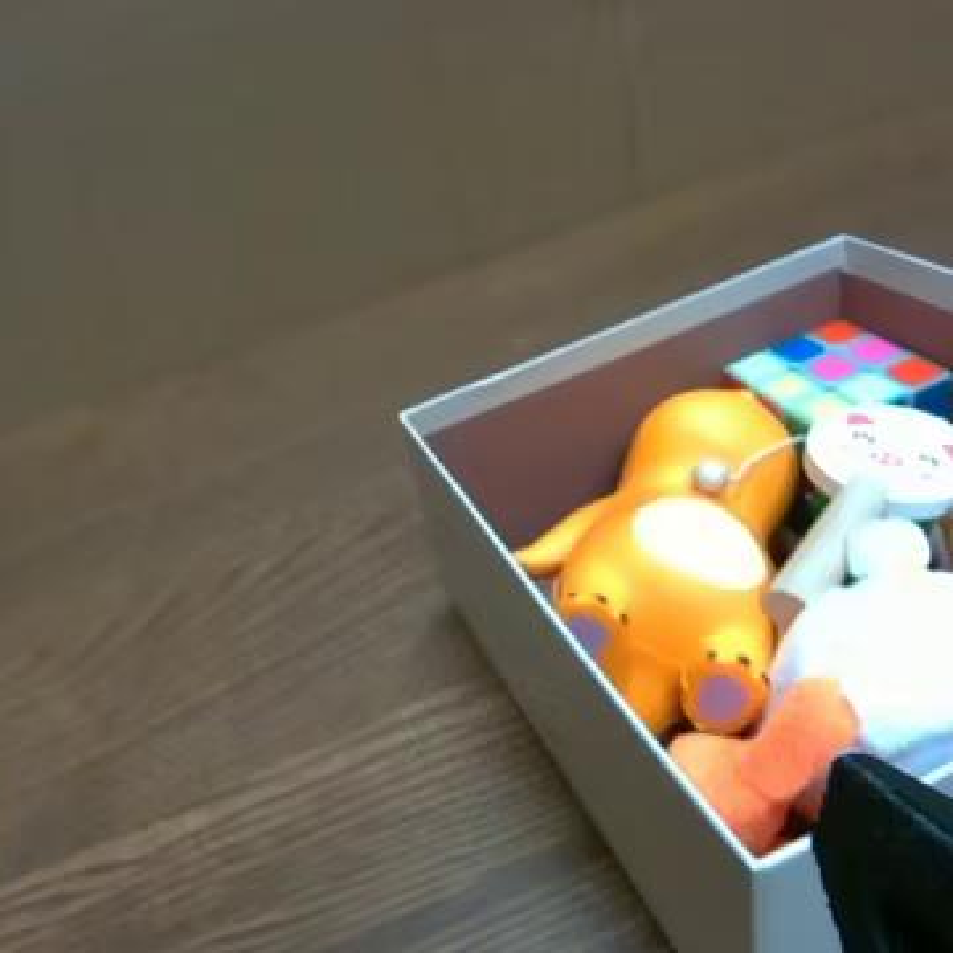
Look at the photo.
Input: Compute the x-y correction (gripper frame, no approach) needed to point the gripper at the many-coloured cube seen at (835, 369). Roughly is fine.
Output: right: 16cm, down: 3cm
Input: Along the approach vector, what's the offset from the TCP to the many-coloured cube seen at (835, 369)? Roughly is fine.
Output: 23cm
